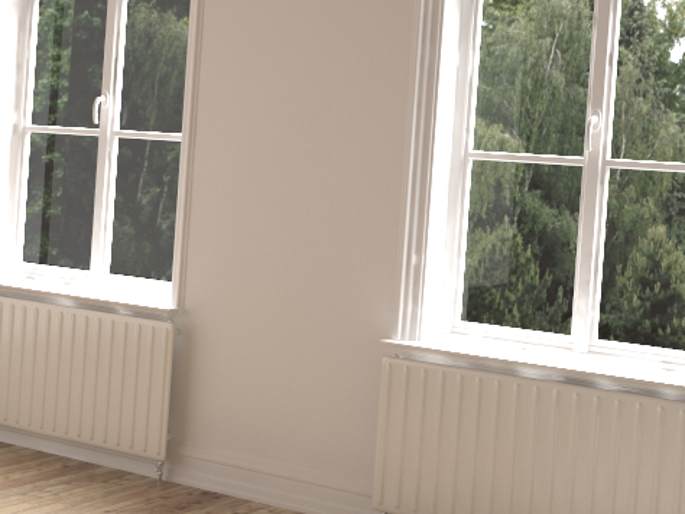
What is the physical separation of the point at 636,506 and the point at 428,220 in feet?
3.85

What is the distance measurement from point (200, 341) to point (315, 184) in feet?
2.59

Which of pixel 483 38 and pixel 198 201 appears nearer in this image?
pixel 483 38

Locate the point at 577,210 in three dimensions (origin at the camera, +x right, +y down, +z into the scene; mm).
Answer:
(796, -160, 4331)

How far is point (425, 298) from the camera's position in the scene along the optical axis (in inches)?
175

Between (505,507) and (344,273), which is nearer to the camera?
(505,507)

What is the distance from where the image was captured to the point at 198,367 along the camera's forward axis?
4929mm

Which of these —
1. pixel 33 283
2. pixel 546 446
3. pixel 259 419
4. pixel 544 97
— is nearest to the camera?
pixel 546 446

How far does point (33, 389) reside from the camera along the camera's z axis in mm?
5275

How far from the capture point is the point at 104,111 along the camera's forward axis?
17.7 ft

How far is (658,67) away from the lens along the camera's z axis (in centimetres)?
417

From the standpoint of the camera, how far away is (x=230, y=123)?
4.82m

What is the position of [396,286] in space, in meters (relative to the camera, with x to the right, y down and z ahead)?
(0.19, 0.10, 4.46)

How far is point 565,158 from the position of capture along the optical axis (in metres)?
4.33

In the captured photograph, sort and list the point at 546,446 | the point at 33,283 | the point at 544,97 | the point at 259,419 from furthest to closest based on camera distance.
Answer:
1. the point at 33,283
2. the point at 259,419
3. the point at 544,97
4. the point at 546,446

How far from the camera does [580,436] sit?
4.05 metres

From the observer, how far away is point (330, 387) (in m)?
4.62

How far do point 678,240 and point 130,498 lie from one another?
2.15 meters

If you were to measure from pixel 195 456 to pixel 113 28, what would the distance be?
71.5 inches

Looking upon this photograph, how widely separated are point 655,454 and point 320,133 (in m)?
1.62

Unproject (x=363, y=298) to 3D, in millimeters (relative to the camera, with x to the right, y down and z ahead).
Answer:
(74, 144, 4536)

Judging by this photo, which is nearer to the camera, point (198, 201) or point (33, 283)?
point (198, 201)

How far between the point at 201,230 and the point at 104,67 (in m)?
0.96
